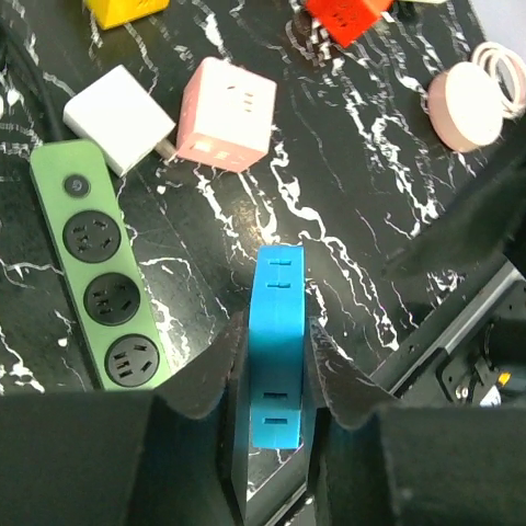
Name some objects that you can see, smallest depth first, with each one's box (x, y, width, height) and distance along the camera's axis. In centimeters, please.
1. green power strip: [31, 140, 139, 250]; 29.1 cm
2. white power adapter: [64, 66, 111, 110]; 30.1 cm
3. pink cube socket: [176, 57, 100, 115]; 31.3 cm
4. pink round power strip: [428, 62, 75, 90]; 49.6 cm

